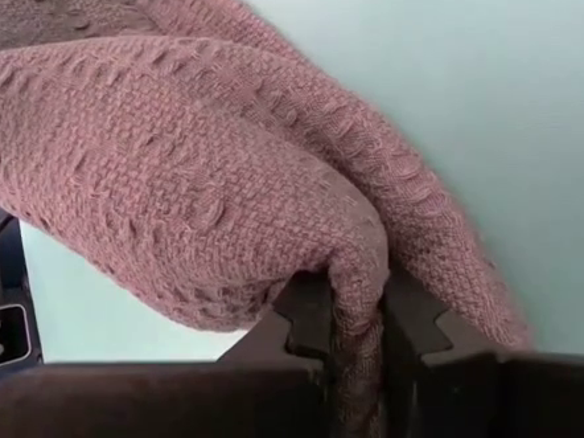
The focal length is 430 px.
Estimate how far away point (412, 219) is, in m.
0.11
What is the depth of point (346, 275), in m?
0.09
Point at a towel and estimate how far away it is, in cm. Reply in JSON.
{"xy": [159, 160], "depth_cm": 11.1}
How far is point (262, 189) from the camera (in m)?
0.10
